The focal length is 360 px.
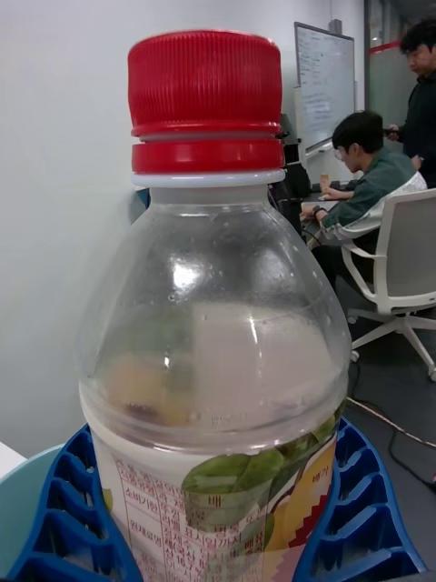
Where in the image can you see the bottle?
(213, 364)

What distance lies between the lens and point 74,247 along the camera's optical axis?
1560 mm

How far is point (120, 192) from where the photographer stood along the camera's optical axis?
1739 millimetres

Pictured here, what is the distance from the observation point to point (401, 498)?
4.092 feet

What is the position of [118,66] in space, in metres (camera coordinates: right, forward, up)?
(-0.450, 1.660, 1.069)

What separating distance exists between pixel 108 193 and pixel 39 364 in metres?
0.827

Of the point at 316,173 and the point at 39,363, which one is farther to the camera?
the point at 316,173

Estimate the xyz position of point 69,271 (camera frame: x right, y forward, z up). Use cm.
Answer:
(-62.9, 154.9, 9.8)

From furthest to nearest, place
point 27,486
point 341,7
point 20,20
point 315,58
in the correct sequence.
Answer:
point 341,7 > point 315,58 > point 20,20 > point 27,486

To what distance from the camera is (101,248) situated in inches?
66.03

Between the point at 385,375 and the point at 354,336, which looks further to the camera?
the point at 354,336

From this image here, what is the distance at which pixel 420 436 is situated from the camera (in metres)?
1.464

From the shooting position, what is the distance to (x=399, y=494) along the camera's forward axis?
1261 millimetres

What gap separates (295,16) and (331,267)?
2.640m

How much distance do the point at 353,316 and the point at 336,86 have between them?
2.476 m

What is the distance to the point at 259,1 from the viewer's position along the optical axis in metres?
2.677

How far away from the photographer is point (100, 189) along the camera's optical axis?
1641 mm

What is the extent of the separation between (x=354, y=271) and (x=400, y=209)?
0.437 meters
